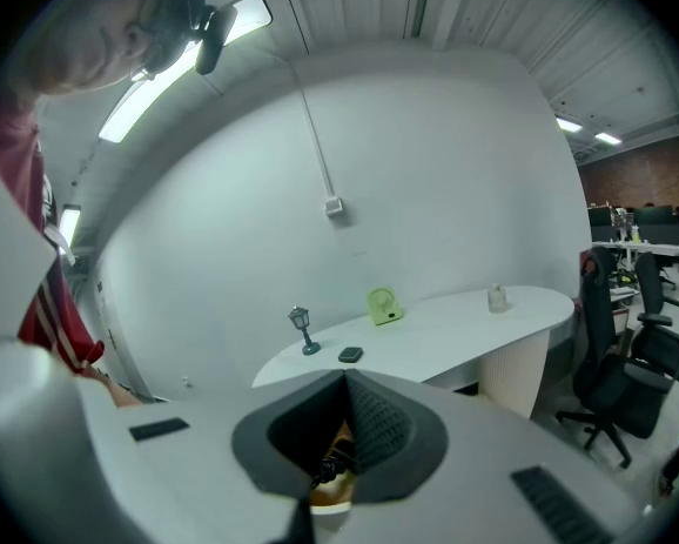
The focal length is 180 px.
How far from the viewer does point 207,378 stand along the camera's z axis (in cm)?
116.9

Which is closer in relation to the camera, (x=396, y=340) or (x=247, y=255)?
(x=396, y=340)

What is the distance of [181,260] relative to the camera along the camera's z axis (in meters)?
1.085

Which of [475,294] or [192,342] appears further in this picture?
[192,342]

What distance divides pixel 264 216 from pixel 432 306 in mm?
1015

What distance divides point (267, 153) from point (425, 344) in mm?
1253

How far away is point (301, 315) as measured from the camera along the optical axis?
2.146 ft

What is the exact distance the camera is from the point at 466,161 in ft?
2.551

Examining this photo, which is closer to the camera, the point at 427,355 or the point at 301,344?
the point at 427,355

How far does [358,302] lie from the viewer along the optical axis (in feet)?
3.054

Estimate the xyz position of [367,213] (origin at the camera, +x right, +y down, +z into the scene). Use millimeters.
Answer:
(141, -302, 882)

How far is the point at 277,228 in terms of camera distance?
0.952 m

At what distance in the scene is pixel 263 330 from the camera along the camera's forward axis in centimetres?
102.7

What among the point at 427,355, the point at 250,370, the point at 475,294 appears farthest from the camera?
the point at 250,370

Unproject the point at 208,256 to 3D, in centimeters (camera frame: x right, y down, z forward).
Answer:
(-88.2, -11.1, 104.0)

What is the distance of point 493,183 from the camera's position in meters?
0.765

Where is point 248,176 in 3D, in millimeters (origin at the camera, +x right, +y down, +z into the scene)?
(-554, -585, 949)

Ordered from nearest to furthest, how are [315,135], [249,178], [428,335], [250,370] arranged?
1. [428,335]
2. [315,135]
3. [249,178]
4. [250,370]

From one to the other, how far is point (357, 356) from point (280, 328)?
0.637m

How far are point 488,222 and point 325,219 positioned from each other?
0.898 metres

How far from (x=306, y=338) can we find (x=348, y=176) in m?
0.817

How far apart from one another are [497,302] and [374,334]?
487 millimetres

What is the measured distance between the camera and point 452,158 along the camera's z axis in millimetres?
788
